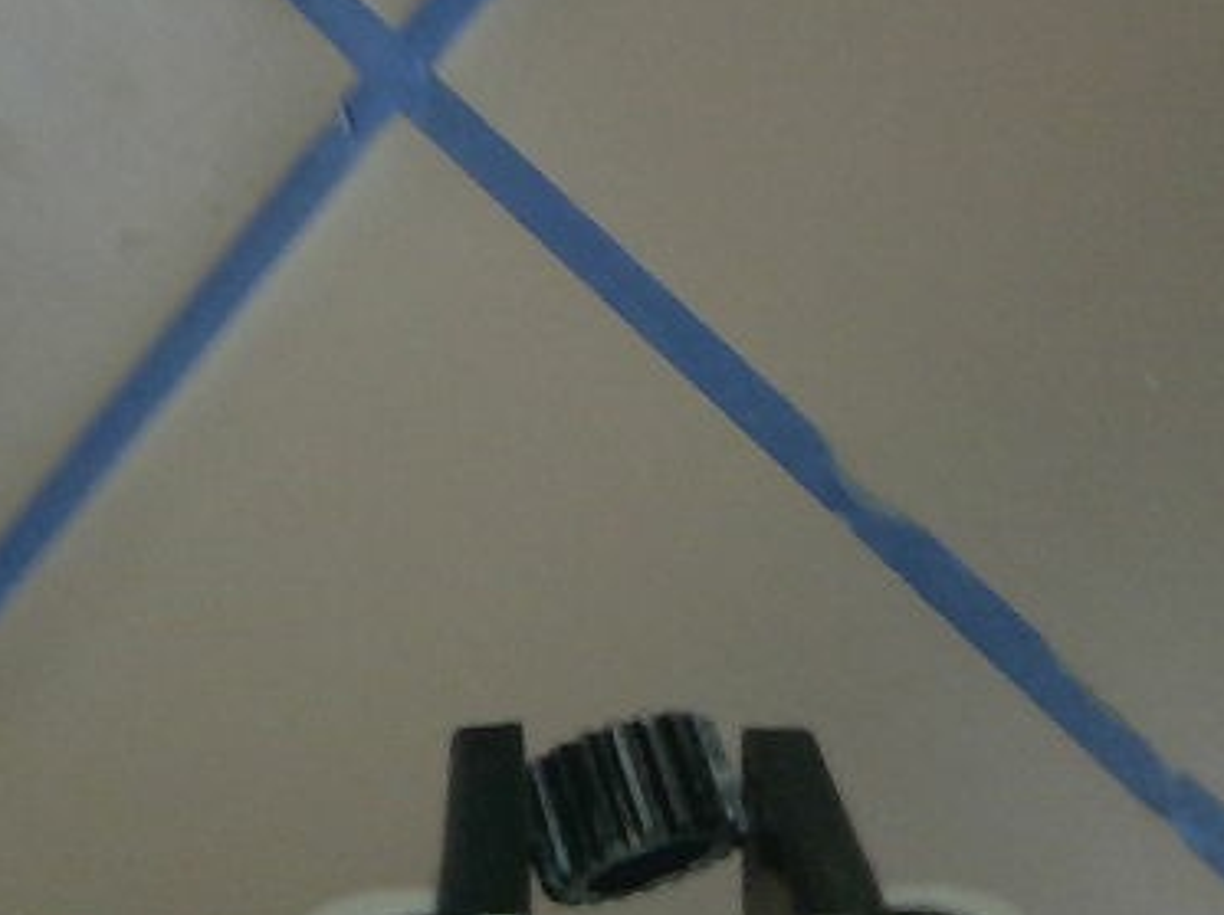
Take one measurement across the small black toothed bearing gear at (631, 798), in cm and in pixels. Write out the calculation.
Physical span ≈ 1.5 cm
Edge pixels: (615, 722), (651, 886)
Span in pixels = √((651 − 615)² + (886 − 722)²) = 168 px
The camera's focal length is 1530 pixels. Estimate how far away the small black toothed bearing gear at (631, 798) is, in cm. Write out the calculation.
Depth = focal length × physical span ÷ span in pixels = 1530 × 1.5 ÷ 168 = 13.7 cm
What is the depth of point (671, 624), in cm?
29.1
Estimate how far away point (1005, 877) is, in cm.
28.0
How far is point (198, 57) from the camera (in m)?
0.303
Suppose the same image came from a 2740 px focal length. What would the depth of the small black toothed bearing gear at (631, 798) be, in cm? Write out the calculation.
Depth = focal length × physical span ÷ span in pixels = 2740 × 1.5 ÷ 168 = 24.5 cm
